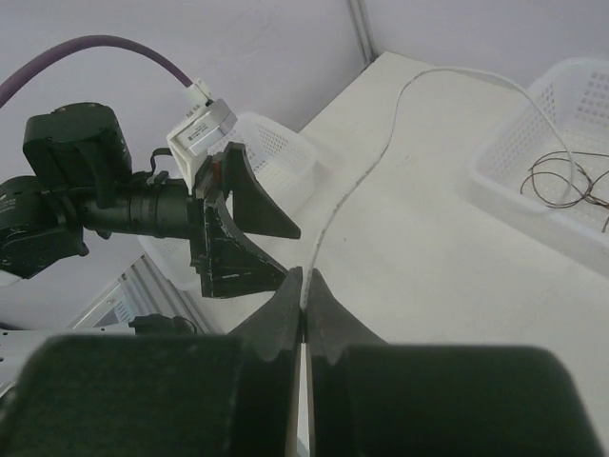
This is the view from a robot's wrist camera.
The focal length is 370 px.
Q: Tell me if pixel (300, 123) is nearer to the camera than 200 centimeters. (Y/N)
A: Y.
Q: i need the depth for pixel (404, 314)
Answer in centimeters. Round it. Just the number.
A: 58
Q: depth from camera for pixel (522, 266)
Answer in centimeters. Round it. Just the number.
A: 56
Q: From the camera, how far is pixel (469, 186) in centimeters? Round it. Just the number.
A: 66
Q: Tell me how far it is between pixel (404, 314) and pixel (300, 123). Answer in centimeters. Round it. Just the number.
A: 58
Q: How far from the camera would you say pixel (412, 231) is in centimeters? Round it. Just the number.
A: 65
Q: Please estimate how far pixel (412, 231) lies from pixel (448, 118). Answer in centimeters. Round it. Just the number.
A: 26
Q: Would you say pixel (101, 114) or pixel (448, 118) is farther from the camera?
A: pixel (448, 118)
